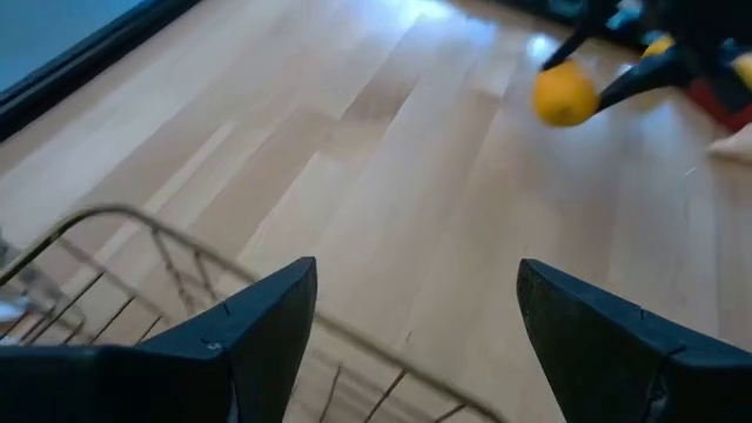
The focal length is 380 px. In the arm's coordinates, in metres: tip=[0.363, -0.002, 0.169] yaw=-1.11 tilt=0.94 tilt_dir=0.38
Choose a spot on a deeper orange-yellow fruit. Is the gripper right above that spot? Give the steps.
Deeper orange-yellow fruit: pixel (565, 95)
Spot straight below the gripper: (365, 391)
Gap right in the image ≈ 0.158 m
Gap up in the image ≈ 0.220 m
Image right, in the arm's axes = (cos(yaw), sin(yaw)) = (cos(-1.11), sin(-1.11)) = (0.445, -0.896)
Image up, in the arm's axes = (-sin(yaw), cos(yaw)) = (0.896, 0.445)
Move = gap right · image right + gap up · image up = 0.158 · (0.445, -0.896) + 0.220 · (0.896, 0.445) = (0.267, -0.044) m
New position = tip + move = (0.363, -0.002) + (0.267, -0.044) = (0.630, -0.046) m
Length of the move = √(0.267² + (-0.044)²) = 0.271 m
Lined up (within 0.02 m)? 0.271 ≥ 0.02, so no
